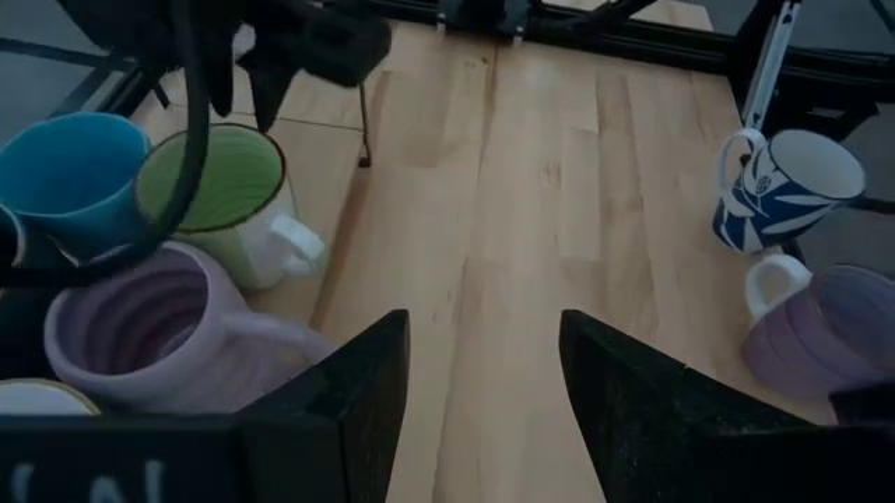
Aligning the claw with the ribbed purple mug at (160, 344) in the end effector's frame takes 19.7cm left and 9.7cm down.
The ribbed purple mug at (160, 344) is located 26.8cm from the end effector's fingertips.
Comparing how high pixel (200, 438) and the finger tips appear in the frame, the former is lower.
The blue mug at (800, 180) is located 41.4cm from the end effector's fingertips.
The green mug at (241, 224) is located 20.2cm from the end effector's fingertips.
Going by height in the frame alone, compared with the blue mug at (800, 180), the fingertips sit lower.
